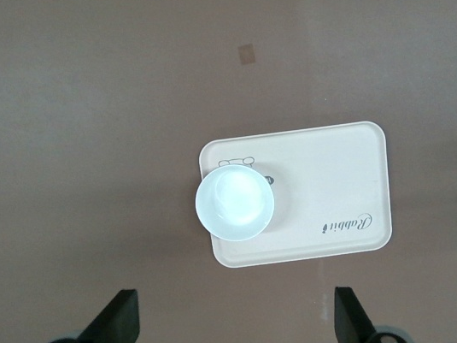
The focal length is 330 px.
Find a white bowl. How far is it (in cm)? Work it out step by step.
Pixel: (234, 197)
Edges: (196, 202), (273, 202)
Size in the image = 273 − 196 = 77 px
Actual size ≈ 11.9 cm
Distance = focal length × actual size ÷ size in the image = 330 × 11.9 ÷ 77 = 51.0 cm
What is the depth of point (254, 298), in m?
0.585
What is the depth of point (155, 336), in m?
0.593
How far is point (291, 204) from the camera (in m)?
0.561
